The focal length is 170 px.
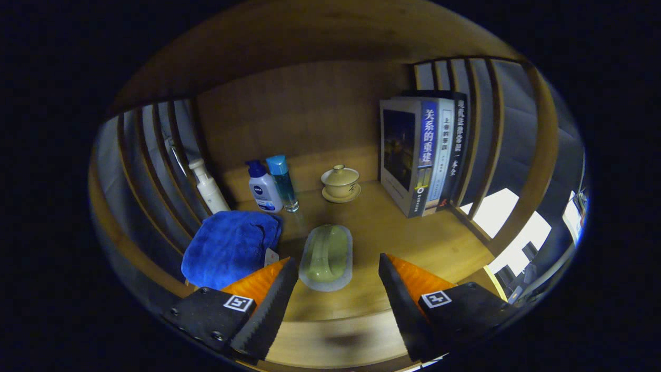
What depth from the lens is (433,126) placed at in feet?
0.719

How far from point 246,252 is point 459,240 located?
0.361m

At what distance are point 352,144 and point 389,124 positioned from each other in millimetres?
123

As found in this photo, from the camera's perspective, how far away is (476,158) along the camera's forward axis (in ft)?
0.744

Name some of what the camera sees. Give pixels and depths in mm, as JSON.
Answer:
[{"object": "wooden countertop", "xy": [417, 243], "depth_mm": 262}, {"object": "blue cloth", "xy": [228, 247], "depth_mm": 222}]

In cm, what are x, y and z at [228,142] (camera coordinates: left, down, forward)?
(26.4, -13.1, 37.6)

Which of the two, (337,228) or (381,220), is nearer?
(337,228)

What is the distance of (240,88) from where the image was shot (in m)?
0.306

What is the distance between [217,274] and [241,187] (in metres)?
0.321

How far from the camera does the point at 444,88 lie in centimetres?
24.4

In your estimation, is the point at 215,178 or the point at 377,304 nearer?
the point at 377,304

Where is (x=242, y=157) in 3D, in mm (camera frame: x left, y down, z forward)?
(231, -88, 405)

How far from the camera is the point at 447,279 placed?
0.584 feet

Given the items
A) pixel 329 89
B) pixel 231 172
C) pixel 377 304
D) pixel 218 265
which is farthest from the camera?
pixel 231 172

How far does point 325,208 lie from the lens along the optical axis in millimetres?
401

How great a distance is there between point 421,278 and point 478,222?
0.999 ft

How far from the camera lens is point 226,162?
404 millimetres

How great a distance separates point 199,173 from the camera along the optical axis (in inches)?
11.71
